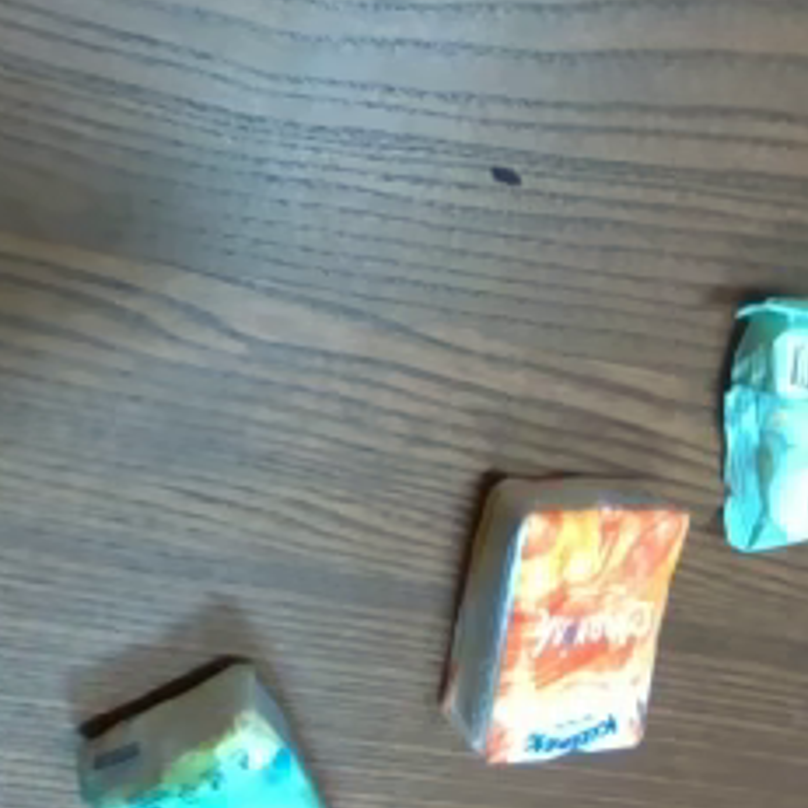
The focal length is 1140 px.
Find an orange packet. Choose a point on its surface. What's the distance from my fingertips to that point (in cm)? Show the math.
Where the fingertips would meet: pixel (332, 741), depth: about 9.5 cm
Orange packet: pixel (575, 550), depth: about 29.7 cm
Forward = object depth - fingertip depth = 29.7 - 9.5 = 20.2 cm
Right of the fingertips: about 6.1 cm
Down from the fingertips: about 2.1 cm
Total distance = sqrt(forward^2 + right^2 + down^2) = sqrt(20.2^2 + 6.1^2 + 2.1^2) = 21.2 cm
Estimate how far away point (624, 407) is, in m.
0.32
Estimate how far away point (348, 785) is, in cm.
32.8
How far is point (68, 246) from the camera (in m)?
0.27
